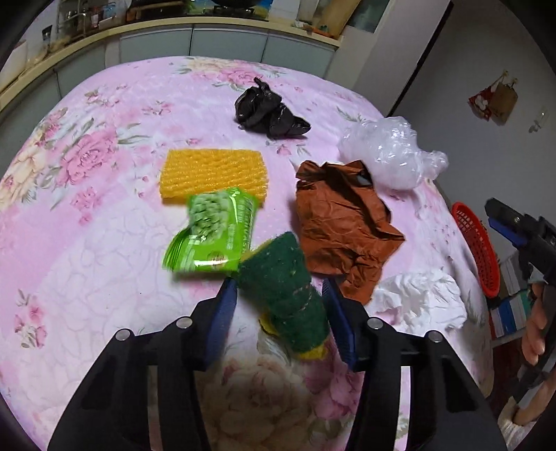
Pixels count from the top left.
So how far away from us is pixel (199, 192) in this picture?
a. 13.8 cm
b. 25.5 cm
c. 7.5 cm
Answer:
a
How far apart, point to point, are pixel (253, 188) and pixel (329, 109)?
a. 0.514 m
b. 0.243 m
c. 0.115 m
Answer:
b
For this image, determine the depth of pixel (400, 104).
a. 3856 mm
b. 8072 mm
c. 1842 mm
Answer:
c
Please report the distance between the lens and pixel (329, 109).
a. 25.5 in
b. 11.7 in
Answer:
b
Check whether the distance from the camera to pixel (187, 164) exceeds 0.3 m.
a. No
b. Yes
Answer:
a
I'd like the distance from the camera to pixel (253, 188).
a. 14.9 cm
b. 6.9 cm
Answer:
a
